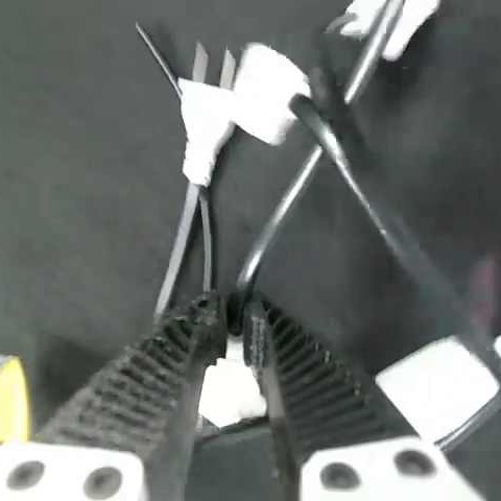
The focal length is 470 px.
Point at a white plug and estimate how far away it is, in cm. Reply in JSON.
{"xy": [208, 106], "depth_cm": 20.5}
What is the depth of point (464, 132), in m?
0.200
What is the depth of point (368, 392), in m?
0.094
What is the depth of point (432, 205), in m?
0.206
